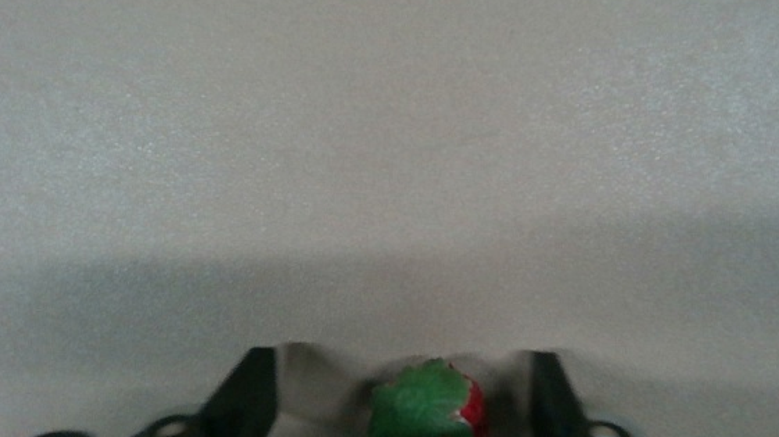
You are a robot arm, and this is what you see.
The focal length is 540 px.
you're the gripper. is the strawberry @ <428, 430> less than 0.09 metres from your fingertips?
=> Yep.
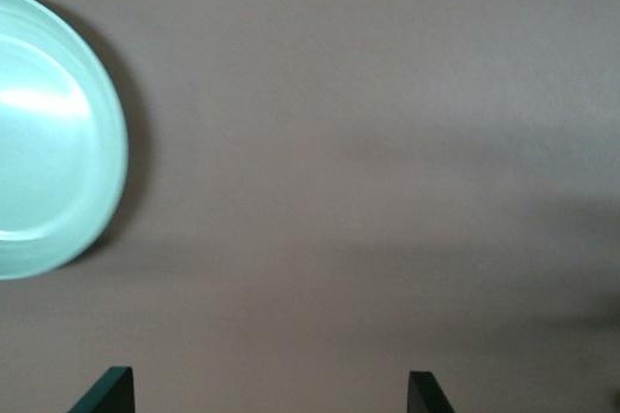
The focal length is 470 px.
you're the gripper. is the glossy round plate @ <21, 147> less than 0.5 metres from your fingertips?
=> Yep.
